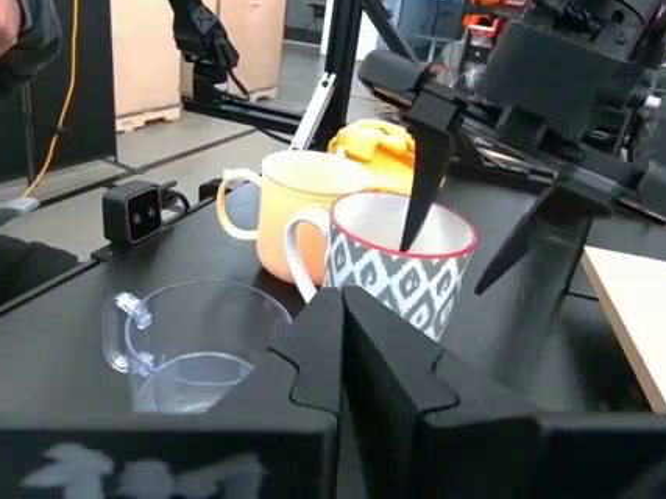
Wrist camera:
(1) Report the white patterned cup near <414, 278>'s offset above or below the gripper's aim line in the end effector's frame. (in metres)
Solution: 0.062 m down
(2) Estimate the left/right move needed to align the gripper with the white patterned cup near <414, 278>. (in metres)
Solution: 0.053 m right
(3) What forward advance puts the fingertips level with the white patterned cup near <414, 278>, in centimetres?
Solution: 13.5 cm
